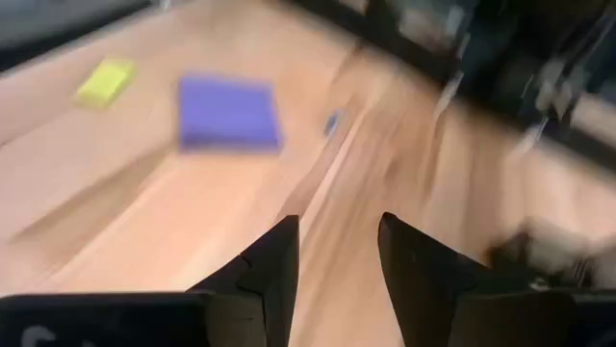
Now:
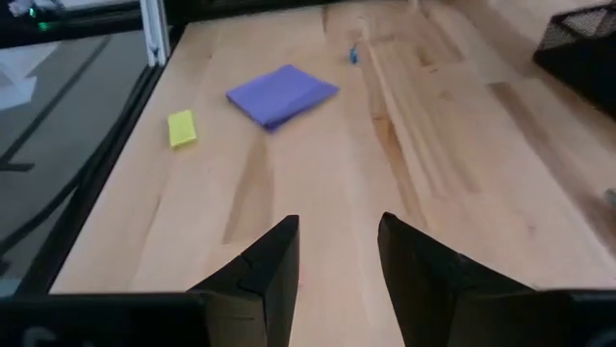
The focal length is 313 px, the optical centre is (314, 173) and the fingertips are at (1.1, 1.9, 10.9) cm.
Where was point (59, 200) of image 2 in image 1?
out of view
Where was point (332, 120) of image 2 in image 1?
[247, 179]
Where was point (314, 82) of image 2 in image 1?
[269, 124]
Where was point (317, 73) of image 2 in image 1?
[283, 115]
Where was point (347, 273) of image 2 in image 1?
out of view
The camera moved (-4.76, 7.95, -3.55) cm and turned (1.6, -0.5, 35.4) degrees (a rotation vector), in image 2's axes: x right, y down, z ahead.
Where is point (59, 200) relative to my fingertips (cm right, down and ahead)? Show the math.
Same point in image 1: out of view, so can't triangulate
Depth by eye ≈ 21.9 cm
Right of the camera ≈ -18.2 cm
Down from the camera ≈ 1.9 cm
Offset = (right, down, depth) − fingertips = (-18.2, 1.9, 21.9) − (1.1, 1.9, 10.9) = (-19.3, 0.0, 11.0) cm
If I closed now, would that point be between the fingertips? no
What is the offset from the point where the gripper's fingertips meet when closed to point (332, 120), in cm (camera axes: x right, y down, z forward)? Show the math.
Same point in image 1: (247, 179)
Lens distortion: small
Corrected for the turn = (247, 179) rotated by (-1.6, 0.5, -35.4) degrees = (268, 224)
Disparity in y = 224 − 120 = 104 px
Pixels from centre = 224 − 173 = 51 px
Depth = (focal length × move down − pixels from centre × move ahead) ÷ disparity = (313 × 7.95 − 51 × (-3.55)) ÷ 104 = (2488.35 − (-181.05)) ÷ 104 = 2669.4 ÷ 104 = 25.7 cm
Right of the camera = (x − centre x) × depth ÷ focal length = (332 − 314) × 25.7 ÷ 313 = 1.5 cm
Down from the camera = (y − centre y) × depth ÷ focal length = (120 − 173) × 25.7 ÷ 313 = -4.4 cm
Offset = (right, down, depth) − fingertips = (1.5, -4.4, 25.7) − (1.1, 1.9, 10.9) = (0.4, -6.3, 14.8) cm
If I closed now, would that point be between the fingertips? no
